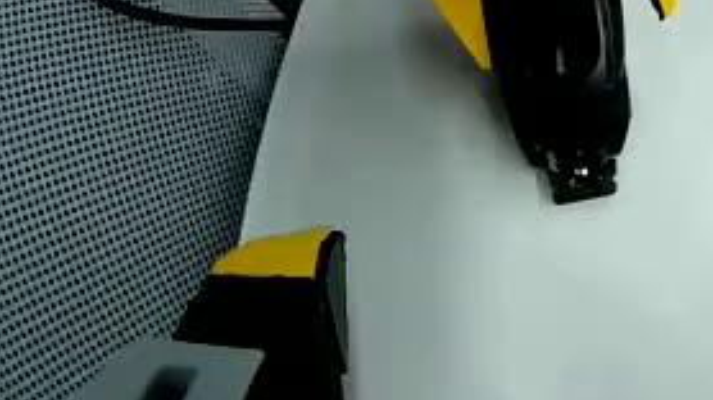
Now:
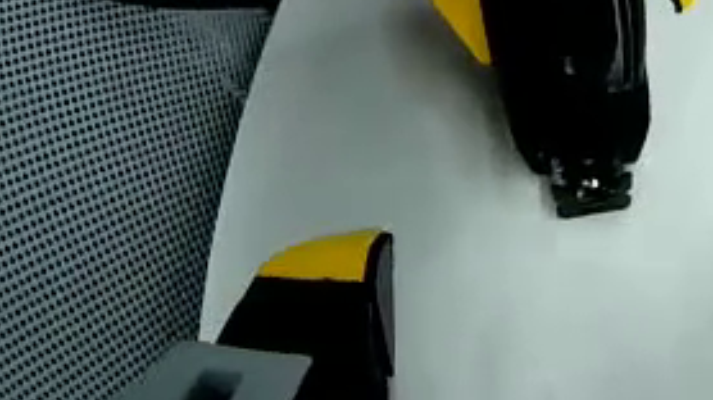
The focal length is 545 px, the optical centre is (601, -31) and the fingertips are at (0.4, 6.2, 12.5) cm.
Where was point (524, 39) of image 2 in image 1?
[519, 48]
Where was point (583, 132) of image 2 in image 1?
[573, 129]
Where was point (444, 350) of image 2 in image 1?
[450, 338]
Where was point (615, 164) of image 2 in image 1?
[601, 153]
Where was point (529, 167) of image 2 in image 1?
[528, 160]
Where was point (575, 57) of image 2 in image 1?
[566, 55]
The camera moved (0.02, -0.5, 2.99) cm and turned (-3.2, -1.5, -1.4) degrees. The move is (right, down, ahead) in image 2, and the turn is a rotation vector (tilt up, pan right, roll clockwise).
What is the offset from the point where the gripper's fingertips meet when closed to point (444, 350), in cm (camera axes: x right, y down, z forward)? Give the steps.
Match in image 1: (450, 338)
Lens distortion: too large to triangulate
Depth by eye ≈ 13.3 cm
Right of the camera ≈ -4.8 cm
Down from the camera ≈ 11.7 cm
From the fingertips = (right, down, depth) − fingertips = (-4.8, 11.7, 13.3) − (0.4, 6.2, 12.5) = (-5.2, 5.5, 0.8) cm
Would the fingertips close on that exact spot? no
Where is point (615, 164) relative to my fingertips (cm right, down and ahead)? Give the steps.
Match in image 1: (601, 153)
Lens distortion: small
Corrected for the turn = (601, 153) rotated by (3.2, 1.5, 1.4) degrees = (611, 120)
Disparity in y = 120 − 164 = -44 px
Pixels from centre = 120 − (-31) = 151 px
Depth = (focal length × move down − pixels from centre × move ahead) ÷ disparity = (545 × (-0.5) − 151 × 2.99) ÷ (-44) = (-272.5 − 451.49) ÷ (-44) = -723.99 ÷ (-44) = 16.5 cm
Right of the camera ≈ 0.4 cm
Down from the camera ≈ 6.1 cm
From the fingertips = (right, down, depth) − fingertips = (0.4, 6.1, 16.5) − (0.4, 6.2, 12.5) = (0.0, -0.1, 4.0) cm
Would the fingertips close on that exact spot? no
